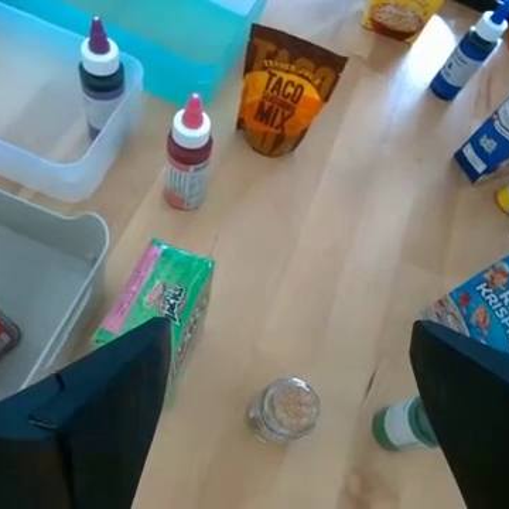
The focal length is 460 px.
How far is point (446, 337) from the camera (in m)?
0.093
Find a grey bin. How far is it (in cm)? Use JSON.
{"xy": [31, 249], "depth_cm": 36.5}
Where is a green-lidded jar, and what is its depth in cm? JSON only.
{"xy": [402, 426], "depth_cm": 31.8}
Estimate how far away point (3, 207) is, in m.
0.341
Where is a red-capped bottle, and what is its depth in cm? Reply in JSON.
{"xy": [191, 126], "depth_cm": 32.8}
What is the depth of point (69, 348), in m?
0.327
